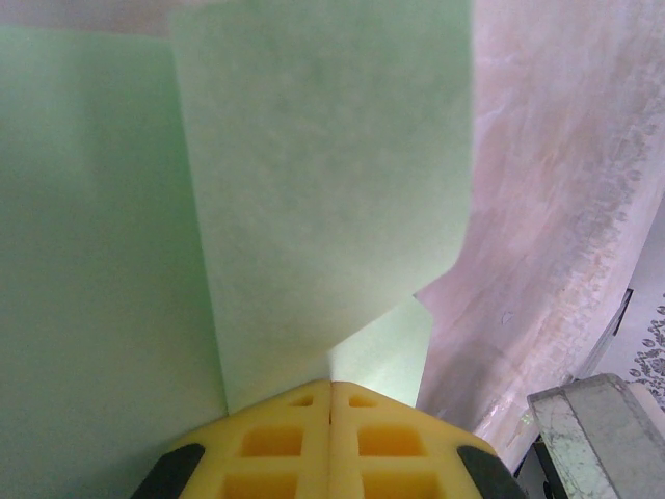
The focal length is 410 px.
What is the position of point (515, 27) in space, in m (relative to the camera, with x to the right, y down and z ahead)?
(0.048, -0.056, 0.101)

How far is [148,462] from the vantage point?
64mm

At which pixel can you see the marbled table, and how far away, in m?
[540,208], 0.162 m

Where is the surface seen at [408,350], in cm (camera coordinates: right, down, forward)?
(2.4, 2.8, 11.8)

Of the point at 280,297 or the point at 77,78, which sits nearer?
the point at 77,78

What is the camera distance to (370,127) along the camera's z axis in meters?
0.075

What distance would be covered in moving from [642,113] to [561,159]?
0.132 meters

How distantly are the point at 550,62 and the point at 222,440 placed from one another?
0.443 feet

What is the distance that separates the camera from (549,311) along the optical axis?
0.236 m

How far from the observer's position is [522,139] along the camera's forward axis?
0.127 metres

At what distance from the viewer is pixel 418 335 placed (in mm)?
120

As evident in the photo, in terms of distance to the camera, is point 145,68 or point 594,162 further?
point 594,162

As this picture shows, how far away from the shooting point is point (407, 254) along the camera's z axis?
99 mm

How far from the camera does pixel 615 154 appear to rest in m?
0.226

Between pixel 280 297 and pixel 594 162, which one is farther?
pixel 594 162

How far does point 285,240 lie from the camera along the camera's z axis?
0.070 m

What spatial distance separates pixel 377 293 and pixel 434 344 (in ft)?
0.153

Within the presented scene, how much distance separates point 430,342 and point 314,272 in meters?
0.066
